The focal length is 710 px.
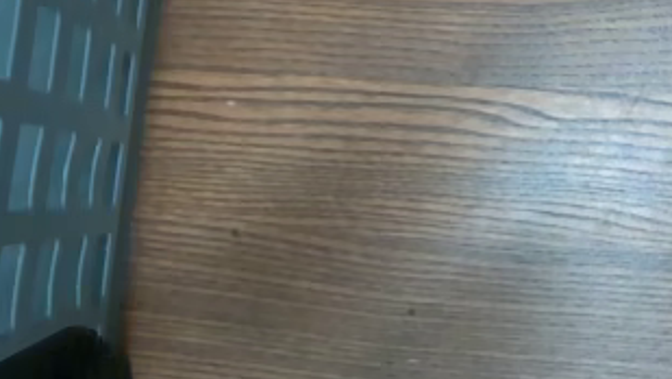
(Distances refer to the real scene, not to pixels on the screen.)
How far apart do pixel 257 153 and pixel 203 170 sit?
2.7 cm

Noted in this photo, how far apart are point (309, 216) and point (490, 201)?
85mm

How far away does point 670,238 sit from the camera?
1.009 feet

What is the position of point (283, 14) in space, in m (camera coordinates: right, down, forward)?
(-0.024, -0.085, 0.343)

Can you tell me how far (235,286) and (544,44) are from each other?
7.23 inches

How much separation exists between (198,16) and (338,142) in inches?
3.64

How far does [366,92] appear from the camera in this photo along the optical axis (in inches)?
13.20

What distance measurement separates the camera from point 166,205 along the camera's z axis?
1.156 ft

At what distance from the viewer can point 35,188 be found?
242 millimetres

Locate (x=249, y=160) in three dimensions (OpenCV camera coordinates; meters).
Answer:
(-0.040, -0.015, 0.345)

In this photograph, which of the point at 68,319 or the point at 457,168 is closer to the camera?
the point at 68,319

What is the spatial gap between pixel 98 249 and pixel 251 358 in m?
0.088

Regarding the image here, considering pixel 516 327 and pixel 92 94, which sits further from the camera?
pixel 516 327

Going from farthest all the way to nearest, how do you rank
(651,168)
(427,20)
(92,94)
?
(427,20) → (651,168) → (92,94)

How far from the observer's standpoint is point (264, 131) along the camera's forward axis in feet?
1.129

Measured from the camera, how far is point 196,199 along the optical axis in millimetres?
350

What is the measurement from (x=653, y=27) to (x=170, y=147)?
23.7 centimetres

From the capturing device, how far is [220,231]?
0.347 metres

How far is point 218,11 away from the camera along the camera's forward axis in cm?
35.0

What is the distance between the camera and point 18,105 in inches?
8.85

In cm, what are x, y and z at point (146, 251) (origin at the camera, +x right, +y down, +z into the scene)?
(-8.7, 2.8, 35.4)

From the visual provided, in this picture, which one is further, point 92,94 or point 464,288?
point 464,288

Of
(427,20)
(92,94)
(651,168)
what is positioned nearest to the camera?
(92,94)
